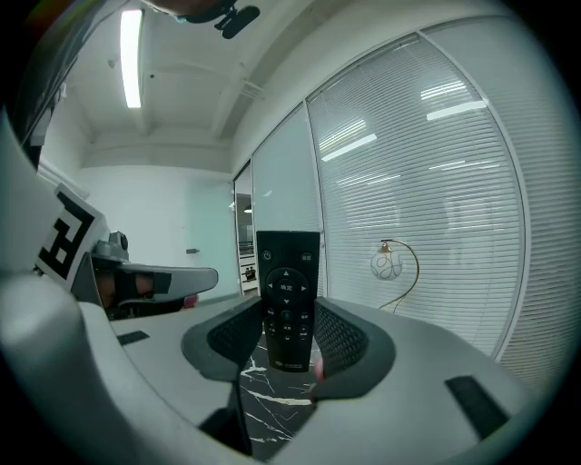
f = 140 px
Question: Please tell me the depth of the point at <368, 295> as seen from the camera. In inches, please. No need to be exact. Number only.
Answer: 27

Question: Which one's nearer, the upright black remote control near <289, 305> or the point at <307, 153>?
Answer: upright black remote control near <289, 305>

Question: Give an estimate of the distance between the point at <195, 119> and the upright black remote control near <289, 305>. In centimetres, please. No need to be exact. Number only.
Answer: 351

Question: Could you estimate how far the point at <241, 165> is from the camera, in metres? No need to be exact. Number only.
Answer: 2.16

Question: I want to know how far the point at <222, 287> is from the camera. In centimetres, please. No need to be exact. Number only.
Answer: 233

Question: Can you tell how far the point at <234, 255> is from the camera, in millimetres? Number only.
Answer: 2527

